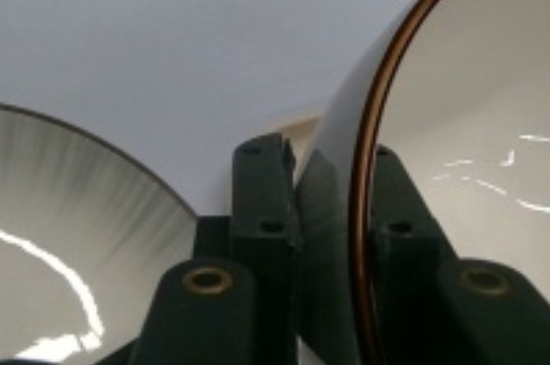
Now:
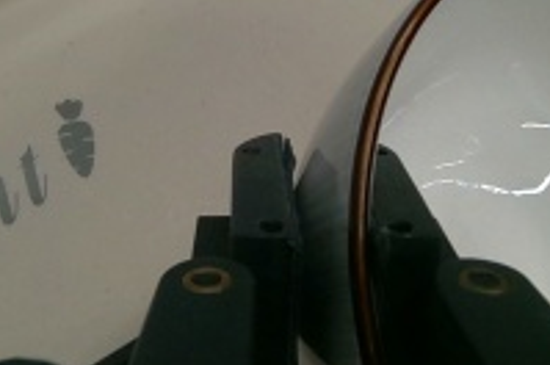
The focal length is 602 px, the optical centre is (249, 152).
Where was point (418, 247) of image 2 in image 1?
on the gripper
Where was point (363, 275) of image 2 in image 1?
on the gripper
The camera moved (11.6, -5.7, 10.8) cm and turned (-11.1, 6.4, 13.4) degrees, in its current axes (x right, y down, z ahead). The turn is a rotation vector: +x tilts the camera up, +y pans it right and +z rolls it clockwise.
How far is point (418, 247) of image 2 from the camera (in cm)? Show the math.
Match in image 1: it moves with the camera, so can't triangulate
Estimated depth: about 6.9 cm
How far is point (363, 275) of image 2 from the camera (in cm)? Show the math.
Match in image 1: it moves with the camera, so can't triangulate
Estimated depth: about 7.1 cm
